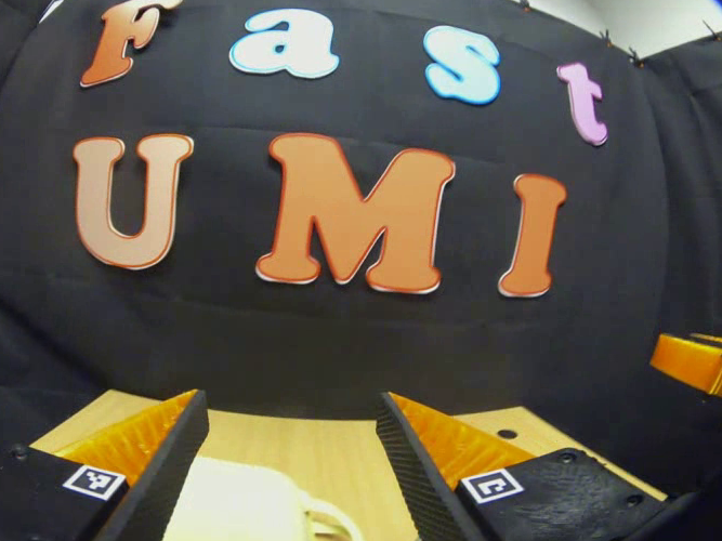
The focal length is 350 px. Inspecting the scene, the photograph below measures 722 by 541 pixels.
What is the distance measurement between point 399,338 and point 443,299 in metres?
0.14

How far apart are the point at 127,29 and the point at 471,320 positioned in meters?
1.22

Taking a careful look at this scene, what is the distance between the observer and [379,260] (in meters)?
0.72

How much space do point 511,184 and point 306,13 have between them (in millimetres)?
678

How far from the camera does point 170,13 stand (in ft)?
1.79

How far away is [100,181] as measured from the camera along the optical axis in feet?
1.91

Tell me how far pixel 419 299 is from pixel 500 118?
53.5 centimetres

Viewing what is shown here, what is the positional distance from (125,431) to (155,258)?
65.4cm

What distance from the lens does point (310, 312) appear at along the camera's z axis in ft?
2.40

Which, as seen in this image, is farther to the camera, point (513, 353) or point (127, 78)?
point (513, 353)

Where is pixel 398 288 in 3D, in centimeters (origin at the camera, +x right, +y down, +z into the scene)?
(8.2, 4.3, 73.8)

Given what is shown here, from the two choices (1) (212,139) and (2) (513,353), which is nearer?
(1) (212,139)

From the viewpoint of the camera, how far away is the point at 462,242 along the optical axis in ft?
2.52

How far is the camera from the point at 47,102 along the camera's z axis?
20.19 inches

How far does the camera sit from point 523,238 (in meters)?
0.80

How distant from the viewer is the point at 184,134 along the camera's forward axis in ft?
2.00

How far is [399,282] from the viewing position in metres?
0.74

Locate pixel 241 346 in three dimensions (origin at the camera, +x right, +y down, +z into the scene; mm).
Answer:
(-258, 197, 721)

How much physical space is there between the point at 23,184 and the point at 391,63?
989 millimetres

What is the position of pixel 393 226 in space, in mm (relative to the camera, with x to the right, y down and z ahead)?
(69, -102, 715)

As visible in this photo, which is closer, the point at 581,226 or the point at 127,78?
the point at 127,78
